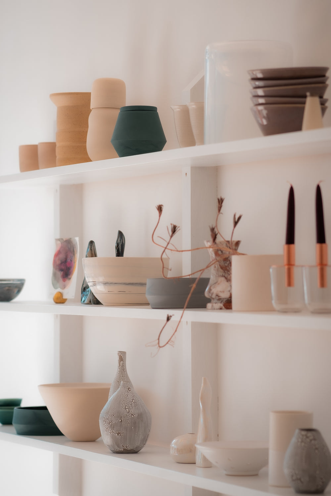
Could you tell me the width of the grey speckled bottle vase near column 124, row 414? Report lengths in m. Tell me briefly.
It measures about 0.13 m.

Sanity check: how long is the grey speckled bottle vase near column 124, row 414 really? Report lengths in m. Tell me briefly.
It's about 0.26 m long.

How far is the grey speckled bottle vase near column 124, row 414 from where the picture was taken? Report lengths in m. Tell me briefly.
About 2.39 m from the camera.

